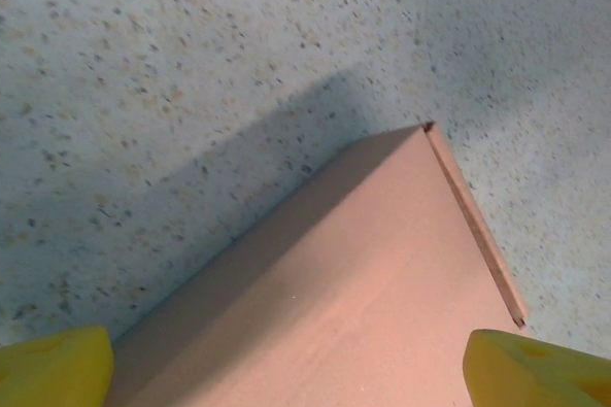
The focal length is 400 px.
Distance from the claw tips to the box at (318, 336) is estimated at 27 millimetres.
